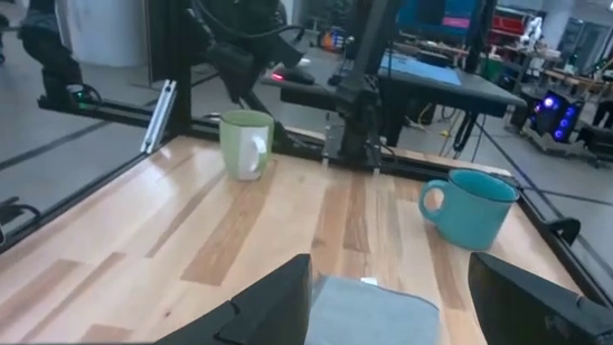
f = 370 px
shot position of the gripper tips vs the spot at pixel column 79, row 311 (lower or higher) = higher
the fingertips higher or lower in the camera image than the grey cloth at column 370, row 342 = higher
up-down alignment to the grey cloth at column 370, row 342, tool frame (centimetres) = down by 20
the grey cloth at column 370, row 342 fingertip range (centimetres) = 28
